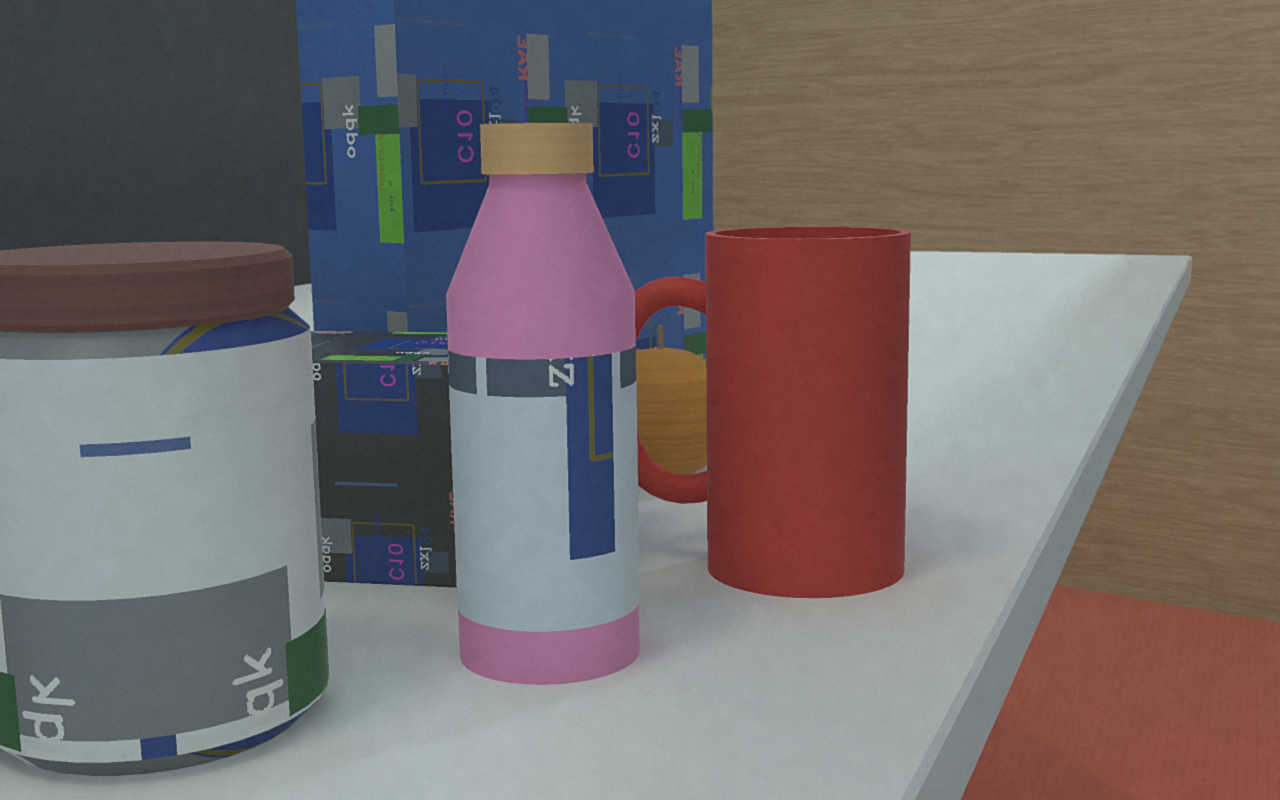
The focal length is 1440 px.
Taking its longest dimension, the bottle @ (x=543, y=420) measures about 14.8 centimeters.
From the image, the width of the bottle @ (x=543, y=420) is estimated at 5.0 centimeters.
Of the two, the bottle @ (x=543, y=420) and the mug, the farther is the mug.
